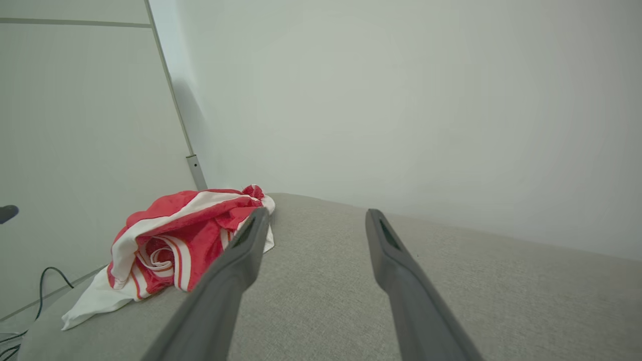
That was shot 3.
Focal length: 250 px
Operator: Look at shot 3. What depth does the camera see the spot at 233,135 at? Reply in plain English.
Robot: The spot at 233,135 lies at roughly 1013 millimeters from the camera.
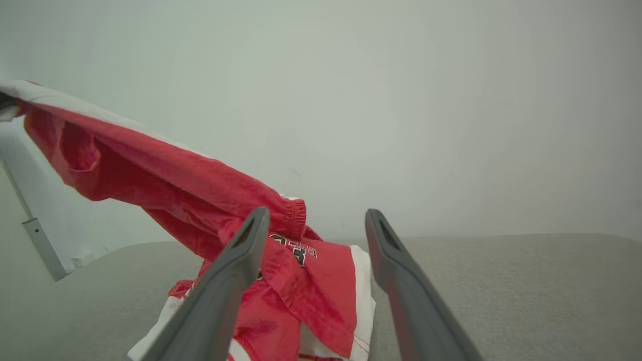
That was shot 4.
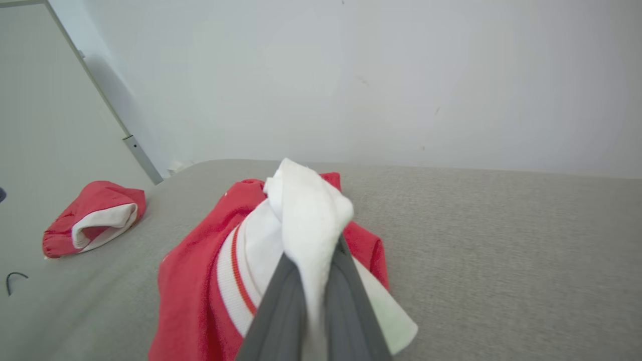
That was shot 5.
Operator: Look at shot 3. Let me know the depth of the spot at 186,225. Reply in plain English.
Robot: Measured from the camera, the spot at 186,225 is 327 millimeters away.
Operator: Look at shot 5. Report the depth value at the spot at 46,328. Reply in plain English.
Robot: The spot at 46,328 lies at roughly 277 millimeters from the camera.
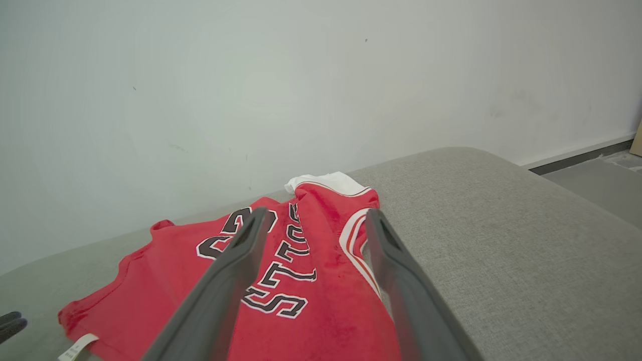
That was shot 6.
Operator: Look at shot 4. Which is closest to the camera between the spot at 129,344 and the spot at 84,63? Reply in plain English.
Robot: Between the spot at 84,63 and the spot at 129,344, the nearer to the camera turns out to be the spot at 129,344.
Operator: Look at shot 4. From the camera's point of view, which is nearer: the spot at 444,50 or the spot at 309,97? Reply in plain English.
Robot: Comparing how far the spot at 444,50 and the spot at 309,97 are from the camera, the nearer is the spot at 444,50.
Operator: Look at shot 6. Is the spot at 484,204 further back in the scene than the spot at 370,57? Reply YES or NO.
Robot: NO
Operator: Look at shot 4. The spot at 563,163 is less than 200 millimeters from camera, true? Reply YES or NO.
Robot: NO
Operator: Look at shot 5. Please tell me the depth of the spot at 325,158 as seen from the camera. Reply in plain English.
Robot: The spot at 325,158 appears at a camera distance of 757 millimeters.
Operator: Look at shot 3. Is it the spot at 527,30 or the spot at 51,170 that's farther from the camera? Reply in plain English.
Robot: Between the spot at 527,30 and the spot at 51,170, the greater distance from the camera belongs to the spot at 51,170.
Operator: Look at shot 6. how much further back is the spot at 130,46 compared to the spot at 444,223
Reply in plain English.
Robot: Depth-wise, the spot at 130,46 exceeds the spot at 444,223 by 245 millimeters.
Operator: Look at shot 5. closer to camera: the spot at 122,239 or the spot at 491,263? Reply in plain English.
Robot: Comparing the spot at 122,239 and the spot at 491,263, the smaller distance from the camera belongs to the spot at 491,263.
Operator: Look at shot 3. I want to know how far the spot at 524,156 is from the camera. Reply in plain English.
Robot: The camera is separated from the spot at 524,156 by 467 millimeters.
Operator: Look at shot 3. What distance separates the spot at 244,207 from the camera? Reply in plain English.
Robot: Relative to the camera, the spot at 244,207 sits at a depth of 379 millimeters.
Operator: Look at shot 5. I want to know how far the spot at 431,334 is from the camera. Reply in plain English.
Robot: The estimated depth of the spot at 431,334 from the camera is 171 millimeters.
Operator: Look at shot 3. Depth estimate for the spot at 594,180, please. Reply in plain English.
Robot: The distance from the camera to the spot at 594,180 comes out to 416 millimeters.
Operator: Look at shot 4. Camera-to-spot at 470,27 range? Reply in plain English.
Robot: The spot at 470,27 appears at a camera distance of 492 millimeters.
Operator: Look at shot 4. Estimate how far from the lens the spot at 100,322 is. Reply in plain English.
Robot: Relative to the camera, the spot at 100,322 sits at a depth of 333 millimeters.
